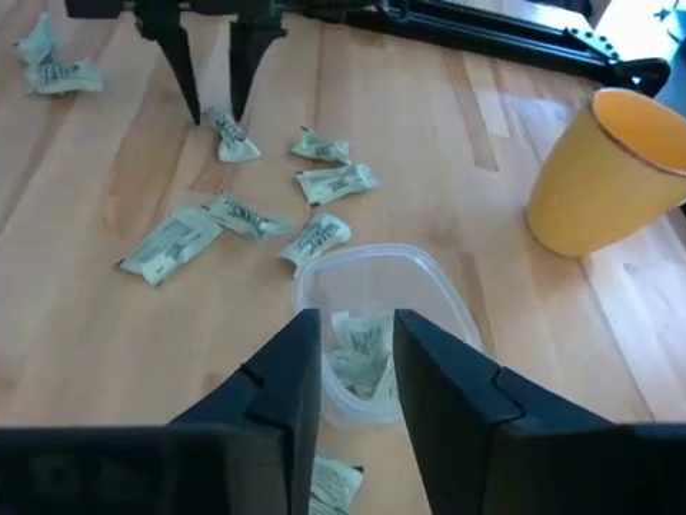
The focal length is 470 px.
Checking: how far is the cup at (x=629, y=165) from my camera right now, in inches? 10.9
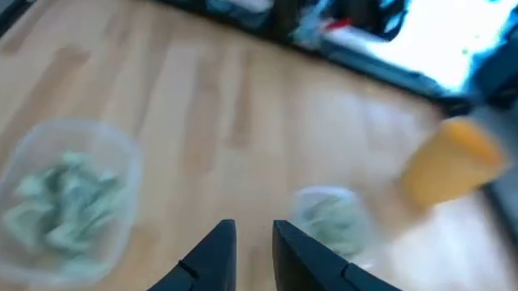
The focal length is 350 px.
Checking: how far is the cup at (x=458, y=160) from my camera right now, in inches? 15.9
